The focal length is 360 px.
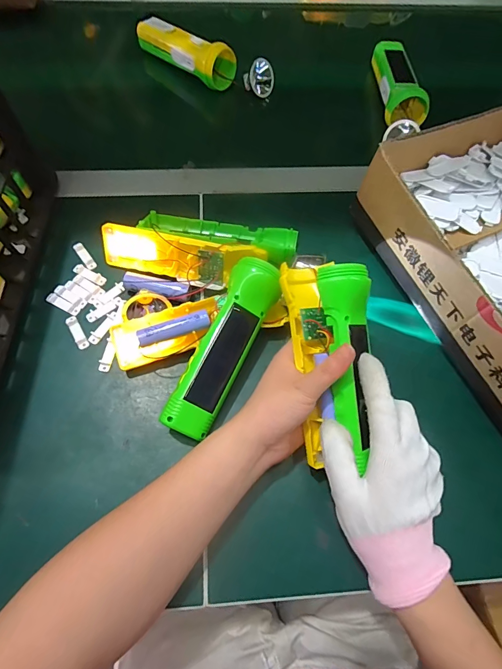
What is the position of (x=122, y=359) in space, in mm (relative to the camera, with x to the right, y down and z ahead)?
(-115, 23, 322)

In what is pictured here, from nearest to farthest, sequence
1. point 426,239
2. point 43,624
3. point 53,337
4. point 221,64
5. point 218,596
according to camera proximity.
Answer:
point 43,624, point 218,596, point 426,239, point 53,337, point 221,64

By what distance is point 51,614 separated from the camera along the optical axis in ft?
0.684

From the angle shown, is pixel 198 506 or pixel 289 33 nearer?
pixel 198 506

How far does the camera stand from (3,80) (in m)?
0.615

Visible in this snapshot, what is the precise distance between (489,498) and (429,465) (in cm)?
11.3

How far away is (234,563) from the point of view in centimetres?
27.7

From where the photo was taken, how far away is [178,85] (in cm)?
55.8

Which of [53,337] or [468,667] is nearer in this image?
[468,667]

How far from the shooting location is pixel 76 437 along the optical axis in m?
0.309

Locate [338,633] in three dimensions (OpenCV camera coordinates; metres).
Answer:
(0.087, 0.297, 0.357)

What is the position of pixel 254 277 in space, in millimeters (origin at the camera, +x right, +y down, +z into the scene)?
(3, -51, 327)

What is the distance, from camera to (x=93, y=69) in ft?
3.085

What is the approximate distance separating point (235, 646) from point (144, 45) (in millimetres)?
779

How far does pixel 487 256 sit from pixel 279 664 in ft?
1.526

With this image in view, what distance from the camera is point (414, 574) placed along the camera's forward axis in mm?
233

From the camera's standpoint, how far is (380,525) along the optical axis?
0.769 feet

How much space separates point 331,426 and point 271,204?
0.291 meters

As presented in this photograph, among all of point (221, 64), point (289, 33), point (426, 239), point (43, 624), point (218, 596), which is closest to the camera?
point (43, 624)

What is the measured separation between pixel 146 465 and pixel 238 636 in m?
0.219

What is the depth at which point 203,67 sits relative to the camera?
489 mm

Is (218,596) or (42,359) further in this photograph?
(42,359)

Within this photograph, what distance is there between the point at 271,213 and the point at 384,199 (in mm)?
142
